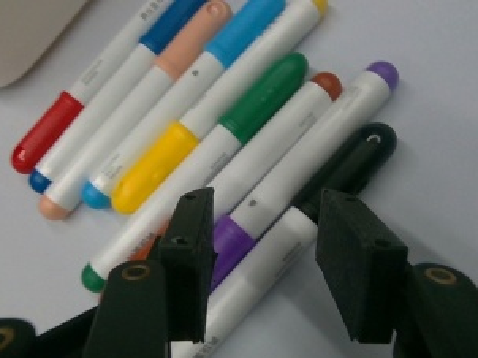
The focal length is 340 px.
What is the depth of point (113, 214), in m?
0.162
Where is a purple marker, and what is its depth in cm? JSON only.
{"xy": [241, 227], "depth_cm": 13.1}
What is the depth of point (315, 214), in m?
0.127
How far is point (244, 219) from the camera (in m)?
0.131
